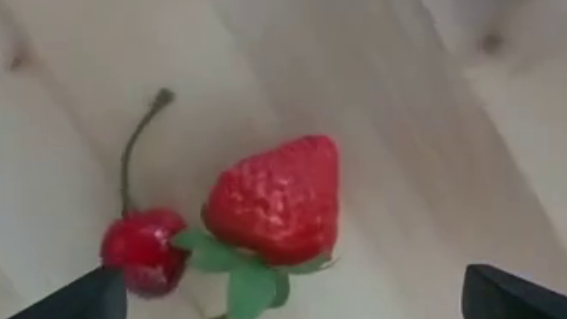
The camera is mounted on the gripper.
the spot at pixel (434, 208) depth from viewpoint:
15 centimetres
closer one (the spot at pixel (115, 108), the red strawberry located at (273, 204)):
the red strawberry located at (273, 204)
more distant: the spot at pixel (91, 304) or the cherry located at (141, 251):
the cherry located at (141, 251)
